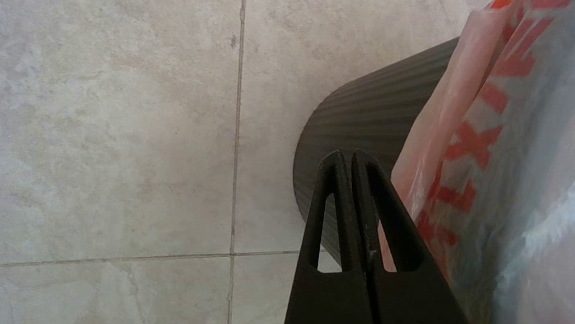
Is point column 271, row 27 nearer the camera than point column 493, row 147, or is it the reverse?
point column 493, row 147
